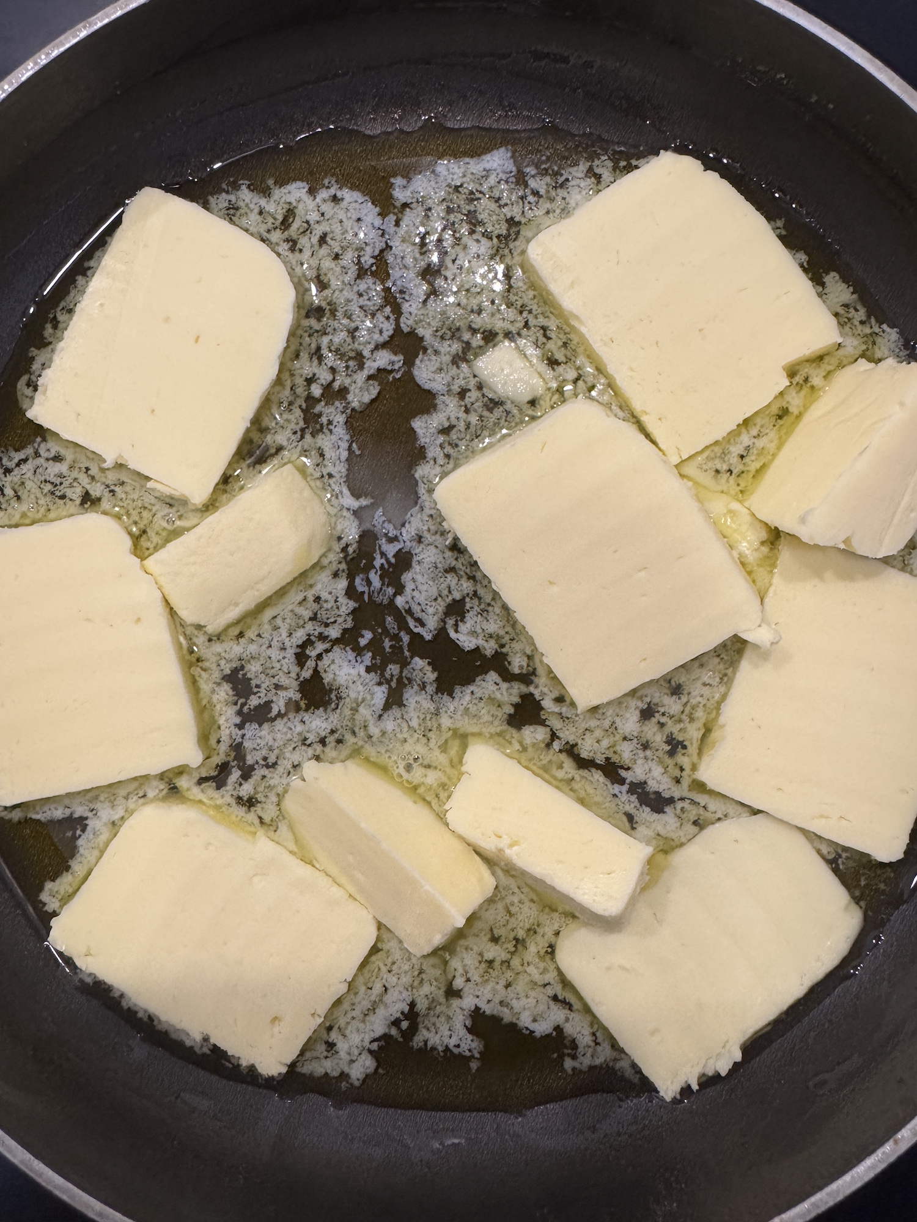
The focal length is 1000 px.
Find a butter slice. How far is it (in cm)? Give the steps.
Pixel: (216, 931)
Endpoints: (89, 877), (346, 987)
Size in the image = √((346 − 89)² + (987 − 877)²) = 280 px
True size ≈ 6.1 cm
Distance = focal length × true size / size in the image = 1000 × 6.1 / 280 = 21.8 cm
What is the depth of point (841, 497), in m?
0.20
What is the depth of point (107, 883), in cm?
21.9
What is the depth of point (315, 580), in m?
0.23
